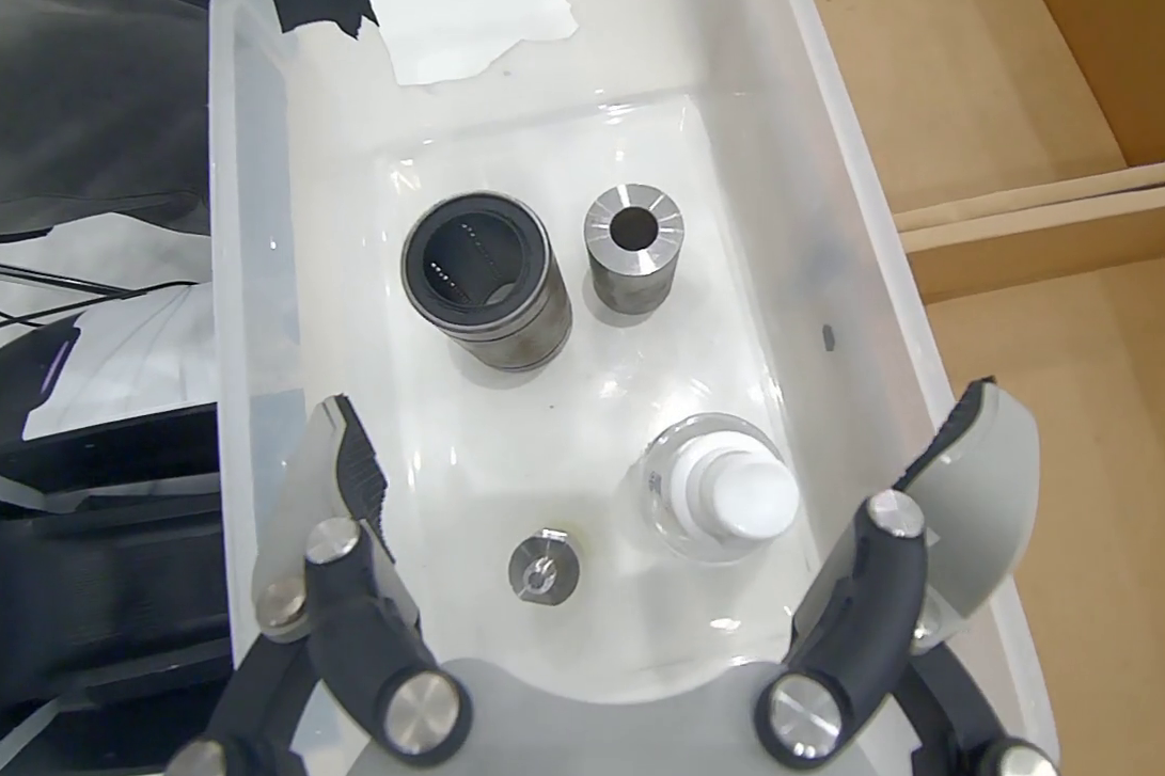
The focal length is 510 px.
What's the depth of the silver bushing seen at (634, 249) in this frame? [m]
0.206m

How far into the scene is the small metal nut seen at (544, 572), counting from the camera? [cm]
17.2cm

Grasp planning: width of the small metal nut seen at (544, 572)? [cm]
2.4cm

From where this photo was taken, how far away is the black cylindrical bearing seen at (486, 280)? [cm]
22.2cm

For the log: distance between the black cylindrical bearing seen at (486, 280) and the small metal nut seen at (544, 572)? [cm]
12.3cm

